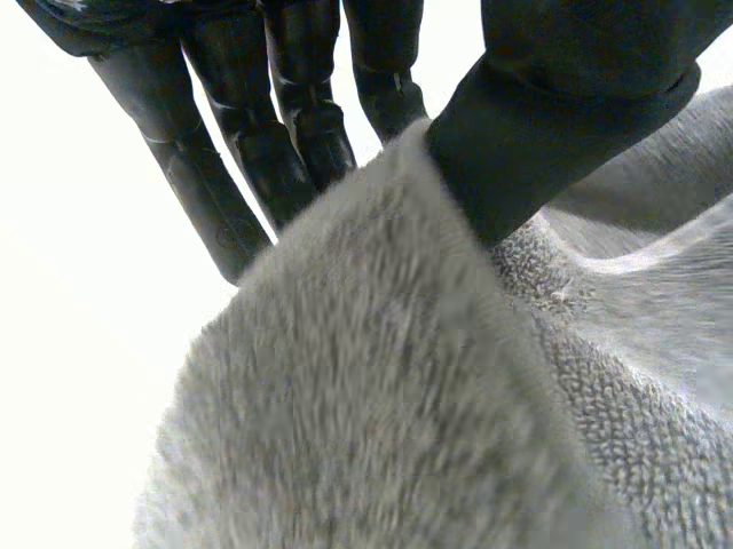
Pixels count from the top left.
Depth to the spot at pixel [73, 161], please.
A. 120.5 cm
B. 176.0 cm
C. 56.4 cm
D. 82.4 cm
C. 56.4 cm
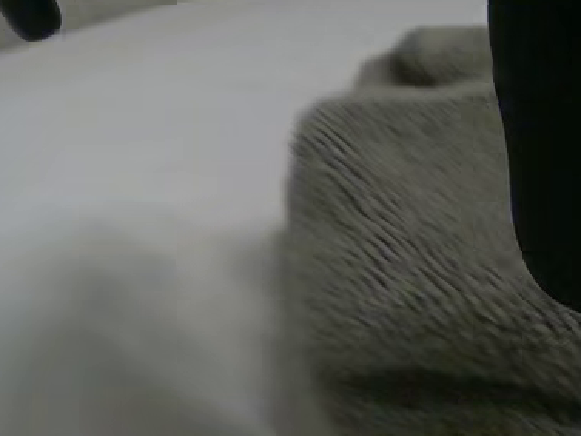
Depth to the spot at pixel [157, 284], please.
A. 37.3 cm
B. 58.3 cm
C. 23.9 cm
C. 23.9 cm
